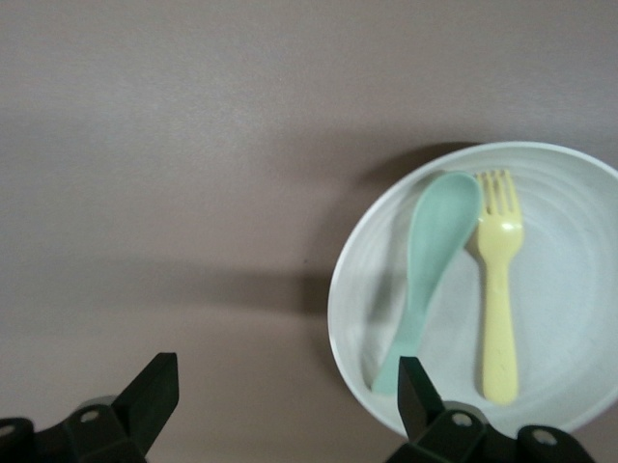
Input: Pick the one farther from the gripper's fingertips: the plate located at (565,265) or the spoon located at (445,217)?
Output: the plate
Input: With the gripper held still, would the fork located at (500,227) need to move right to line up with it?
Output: nope
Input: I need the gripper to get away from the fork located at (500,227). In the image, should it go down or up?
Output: down
